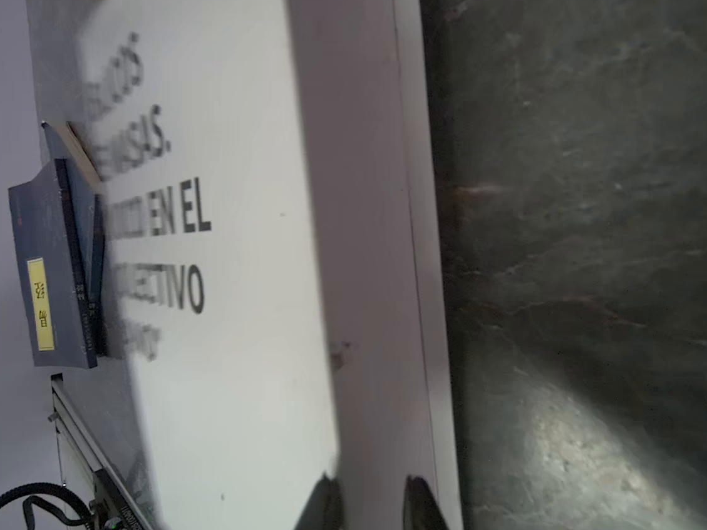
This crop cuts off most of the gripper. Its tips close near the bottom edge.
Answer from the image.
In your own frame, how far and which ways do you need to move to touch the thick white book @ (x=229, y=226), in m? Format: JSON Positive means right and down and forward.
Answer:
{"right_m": -0.037, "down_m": -0.044, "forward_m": 0.046}
